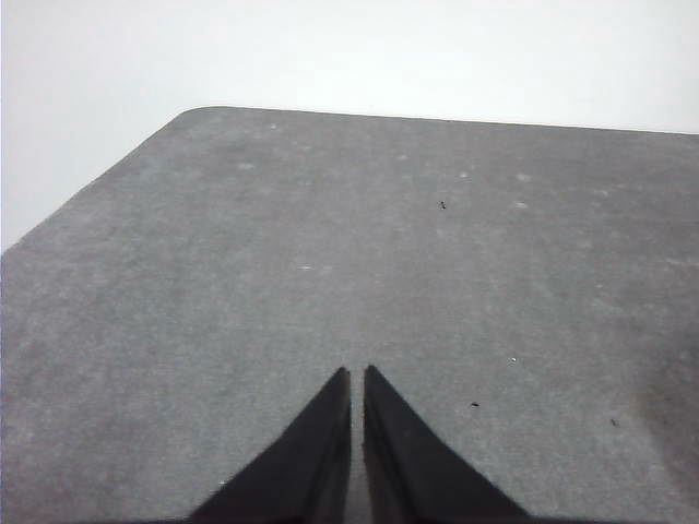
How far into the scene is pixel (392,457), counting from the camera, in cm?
Roughly 8.0 centimetres.
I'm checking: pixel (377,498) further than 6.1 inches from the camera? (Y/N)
N
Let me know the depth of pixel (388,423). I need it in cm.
The depth is 9.2 centimetres.
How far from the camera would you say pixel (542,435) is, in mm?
About 257 millimetres from the camera.
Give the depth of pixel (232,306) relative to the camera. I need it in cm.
Close to 33.8 centimetres.
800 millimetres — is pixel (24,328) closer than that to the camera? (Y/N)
Y
